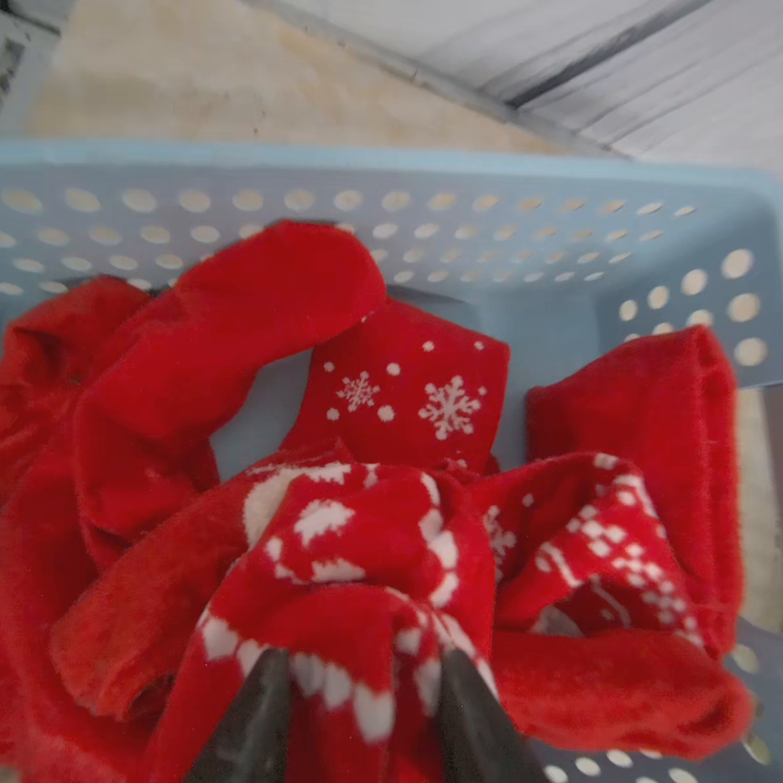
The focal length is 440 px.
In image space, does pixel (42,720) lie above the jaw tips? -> no
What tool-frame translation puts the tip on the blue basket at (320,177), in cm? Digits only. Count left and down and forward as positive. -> 0.9, -8.8, 7.8
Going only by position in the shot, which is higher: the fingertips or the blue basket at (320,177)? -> the blue basket at (320,177)
